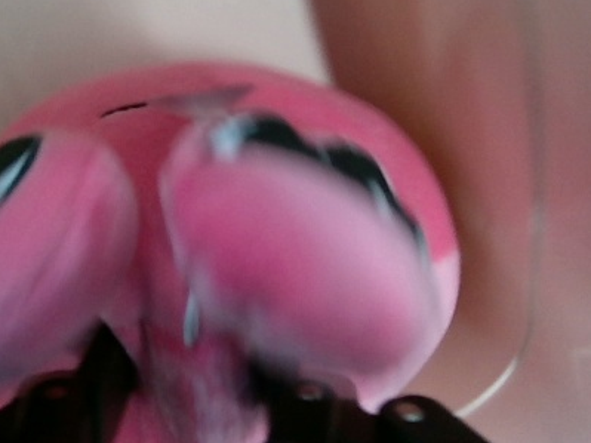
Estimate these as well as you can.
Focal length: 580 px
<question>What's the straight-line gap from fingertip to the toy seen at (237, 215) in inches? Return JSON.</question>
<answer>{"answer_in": 2.3}</answer>
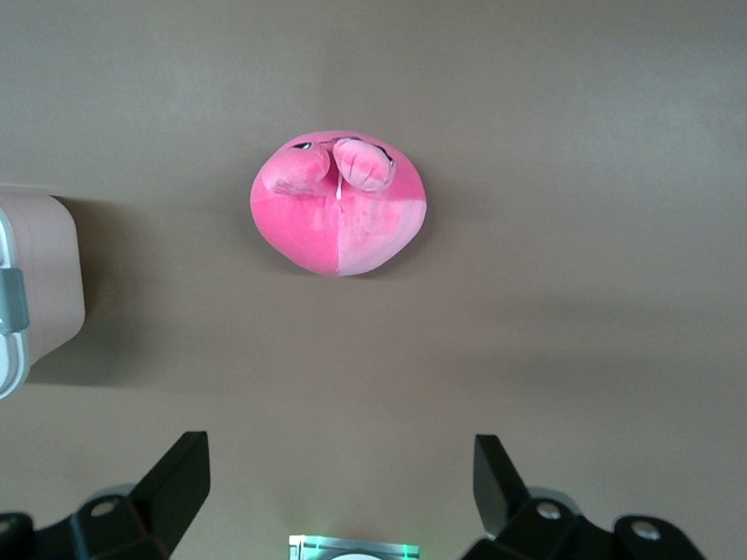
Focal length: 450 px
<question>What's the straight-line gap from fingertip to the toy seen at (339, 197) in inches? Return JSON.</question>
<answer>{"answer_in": 11.1}</answer>
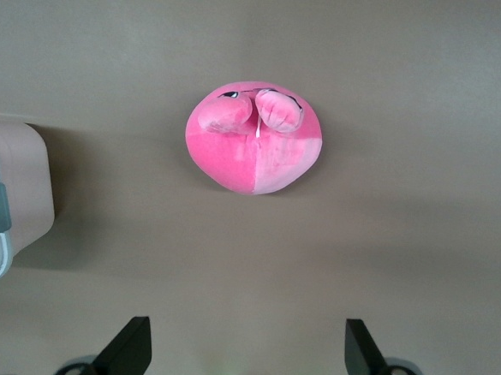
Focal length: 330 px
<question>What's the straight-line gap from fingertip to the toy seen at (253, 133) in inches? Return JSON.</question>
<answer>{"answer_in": 10.3}</answer>
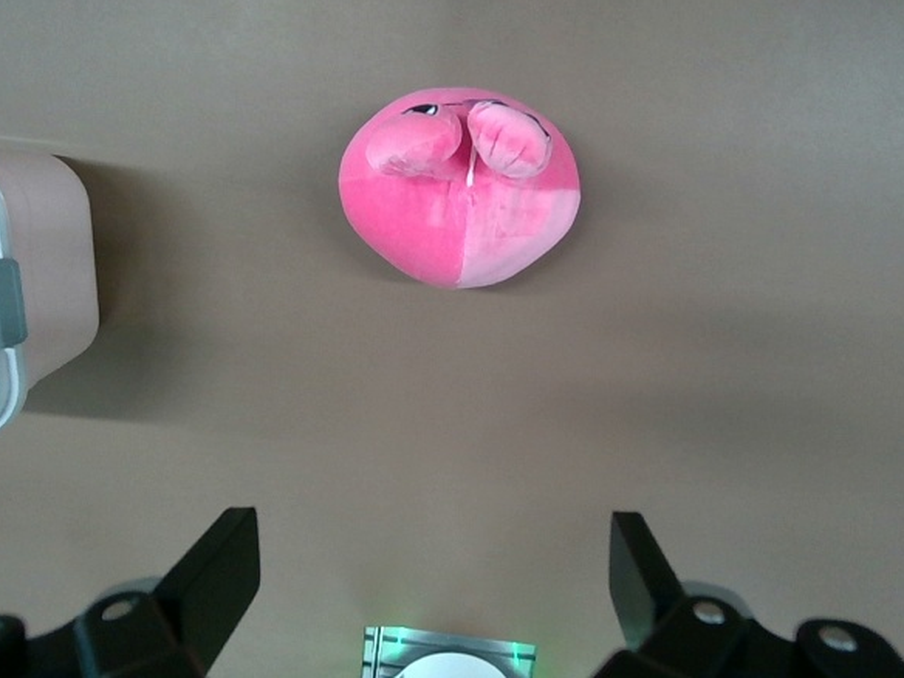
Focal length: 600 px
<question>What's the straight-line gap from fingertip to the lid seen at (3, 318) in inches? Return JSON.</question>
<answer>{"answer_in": 16.3}</answer>
